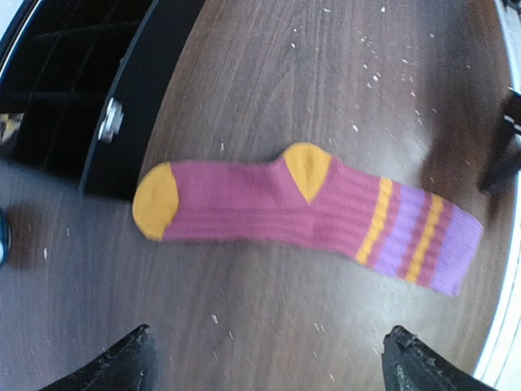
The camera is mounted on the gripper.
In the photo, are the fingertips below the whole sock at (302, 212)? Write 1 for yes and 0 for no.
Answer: 1.
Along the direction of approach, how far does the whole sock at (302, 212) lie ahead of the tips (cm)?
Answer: About 14.8 cm, forward only.
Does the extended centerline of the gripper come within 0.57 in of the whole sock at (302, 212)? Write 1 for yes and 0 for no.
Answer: 0
